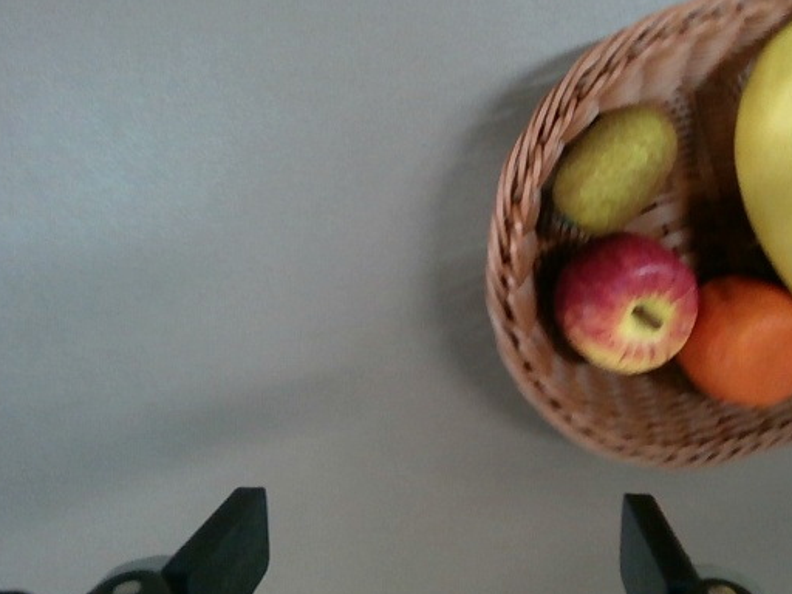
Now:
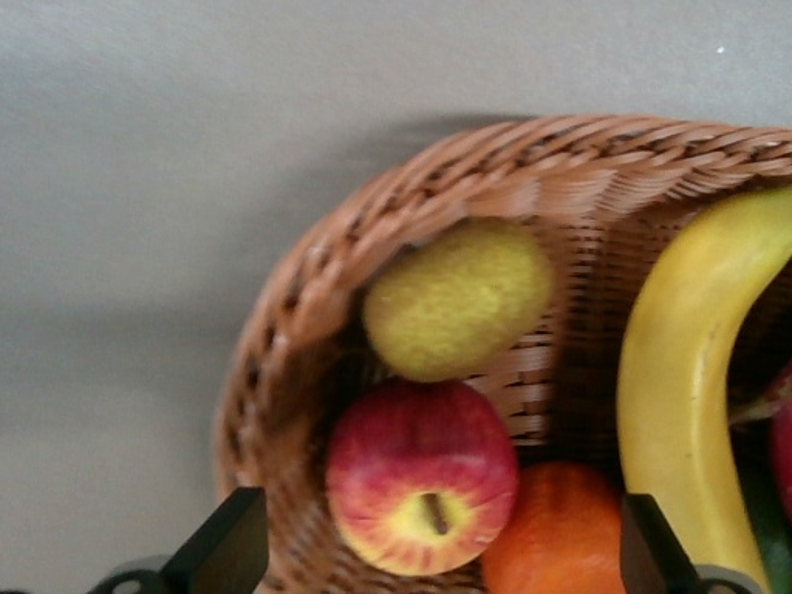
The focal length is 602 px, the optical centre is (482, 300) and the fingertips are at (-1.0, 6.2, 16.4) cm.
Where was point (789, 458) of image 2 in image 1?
out of view
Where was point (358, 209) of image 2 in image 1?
[538, 124]
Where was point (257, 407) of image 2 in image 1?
[514, 277]
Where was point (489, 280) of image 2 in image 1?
[636, 139]
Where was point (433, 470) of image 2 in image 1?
[639, 281]
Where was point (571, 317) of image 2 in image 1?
[687, 171]
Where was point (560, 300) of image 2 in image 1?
[678, 156]
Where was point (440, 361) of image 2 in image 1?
[620, 205]
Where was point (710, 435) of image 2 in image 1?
out of view
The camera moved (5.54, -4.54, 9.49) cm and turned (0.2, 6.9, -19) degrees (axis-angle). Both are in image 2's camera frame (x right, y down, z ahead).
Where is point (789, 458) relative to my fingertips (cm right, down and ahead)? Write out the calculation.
Same point in image 1: out of view, so can't triangulate
Depth by eye ≈ 22.1 cm
Right of the camera ≈ 11.4 cm
Down from the camera ≈ 5.9 cm
From the fingertips = (right, down, depth) - fingertips = (11.4, 5.9, 22.1) - (-1.0, 6.2, 16.4) = (12.4, -0.3, 5.7) cm
Between the fingers? no
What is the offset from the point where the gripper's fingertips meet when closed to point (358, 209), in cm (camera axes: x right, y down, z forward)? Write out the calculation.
Same point in image 1: (538, 124)
Lens distortion: small
Without the rotation = (538, 124) rotated by (-0.2, -6.9, 19) degrees = (520, 144)
Shift in x = 520 - 358 = 162 px
Pixels from centre = 520 - 482 = 38 px
Depth = (focal length × move right - pixels from centre × move ahead) / shift = (602 × 5.54 - 38 × 9.49) / 162 = (3335.08 - 360.62) / 162 = 2974.46 / 162 = 18.4 cm
Right of the camera = (x - centre x) × depth / focal length = (358 - 482) × 18.4 / 602 = -3.8 cm
Down from the camera = (y - centre y) × depth / focal length = (209 - 300) × 18.4 / 602 = -2.8 cm
From the fingertips = (right, down, depth) - fingertips = (-3.8, -2.8, 18.4) - (-1.0, 6.2, 16.4) = (-2.8, -9.0, 2.0) cm
Between the fingers? no
